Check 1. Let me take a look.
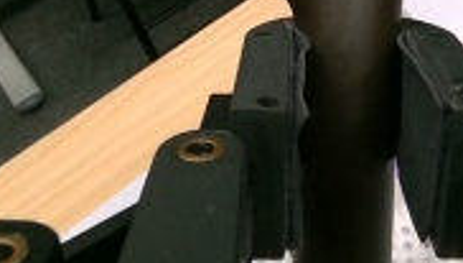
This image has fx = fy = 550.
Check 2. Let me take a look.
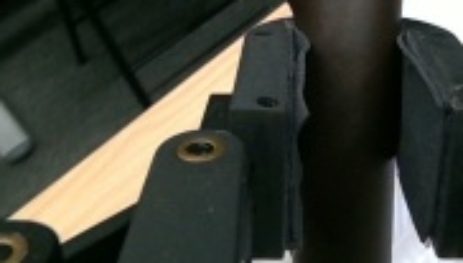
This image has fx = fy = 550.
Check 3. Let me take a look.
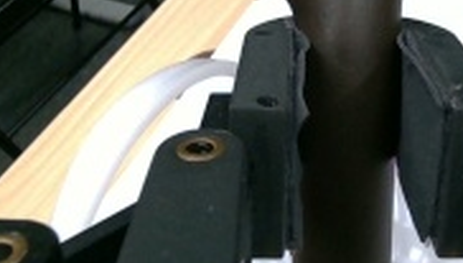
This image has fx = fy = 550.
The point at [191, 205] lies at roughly 0.07 m from the camera.
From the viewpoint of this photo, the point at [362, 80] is 0.10 m away.
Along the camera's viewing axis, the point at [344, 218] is 0.10 m out.
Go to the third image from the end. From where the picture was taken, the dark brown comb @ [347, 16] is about 0.09 m away.
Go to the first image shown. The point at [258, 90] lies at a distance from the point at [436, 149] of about 0.03 m.
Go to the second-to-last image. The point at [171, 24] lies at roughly 1.58 m from the camera.
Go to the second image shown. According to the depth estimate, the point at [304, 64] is 0.09 m from the camera.
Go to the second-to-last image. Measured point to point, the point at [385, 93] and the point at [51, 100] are 1.51 m apart.
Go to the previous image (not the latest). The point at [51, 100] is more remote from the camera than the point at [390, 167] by 1.42 m.
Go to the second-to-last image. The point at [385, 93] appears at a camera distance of 0.10 m.
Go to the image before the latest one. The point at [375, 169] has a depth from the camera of 0.10 m.
